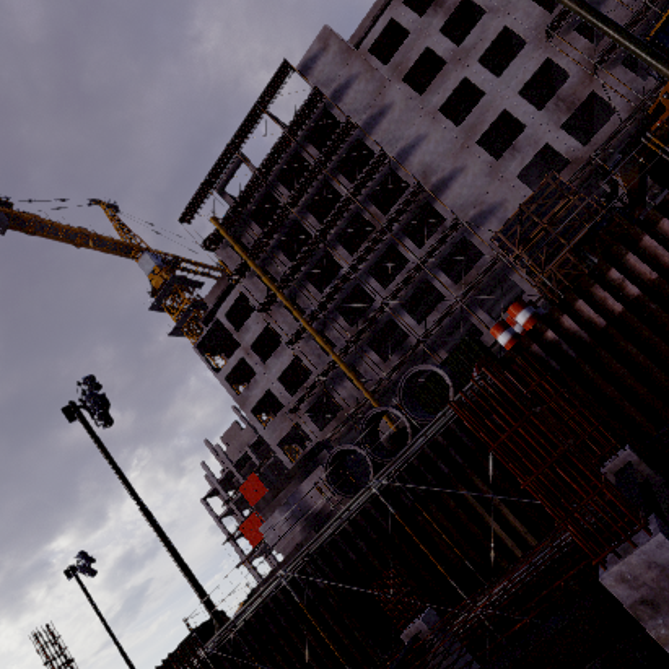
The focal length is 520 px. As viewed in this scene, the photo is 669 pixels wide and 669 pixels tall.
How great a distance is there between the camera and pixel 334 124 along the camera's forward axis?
47.3 meters

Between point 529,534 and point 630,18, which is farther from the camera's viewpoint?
point 630,18

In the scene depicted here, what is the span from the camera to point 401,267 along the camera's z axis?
4683cm

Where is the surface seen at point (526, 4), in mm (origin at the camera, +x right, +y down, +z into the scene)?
(13235, -22258, 37695)

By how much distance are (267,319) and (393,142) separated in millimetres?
17398

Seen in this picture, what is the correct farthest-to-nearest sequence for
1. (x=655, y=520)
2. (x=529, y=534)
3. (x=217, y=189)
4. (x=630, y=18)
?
(x=217, y=189) > (x=630, y=18) > (x=529, y=534) > (x=655, y=520)

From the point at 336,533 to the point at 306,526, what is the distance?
4.87m

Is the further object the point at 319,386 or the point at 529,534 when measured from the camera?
the point at 319,386

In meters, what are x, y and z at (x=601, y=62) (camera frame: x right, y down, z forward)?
(17.14, -17.14, 34.52)

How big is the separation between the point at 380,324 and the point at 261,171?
1654 cm

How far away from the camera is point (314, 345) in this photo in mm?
43582

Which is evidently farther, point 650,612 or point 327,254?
point 327,254

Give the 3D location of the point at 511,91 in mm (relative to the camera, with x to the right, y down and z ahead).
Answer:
(12420, -16580, 37657)

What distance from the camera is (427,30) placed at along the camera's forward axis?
134ft

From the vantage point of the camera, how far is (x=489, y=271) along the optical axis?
36734 millimetres

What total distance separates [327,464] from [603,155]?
98.2 feet

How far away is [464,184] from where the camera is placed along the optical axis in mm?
38694

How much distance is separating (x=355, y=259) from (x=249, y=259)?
9.34 meters

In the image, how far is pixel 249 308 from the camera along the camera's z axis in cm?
5112

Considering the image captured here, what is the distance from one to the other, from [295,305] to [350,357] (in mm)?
6723

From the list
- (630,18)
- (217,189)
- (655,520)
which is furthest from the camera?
(217,189)

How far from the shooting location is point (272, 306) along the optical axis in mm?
45790

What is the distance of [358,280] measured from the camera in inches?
1658
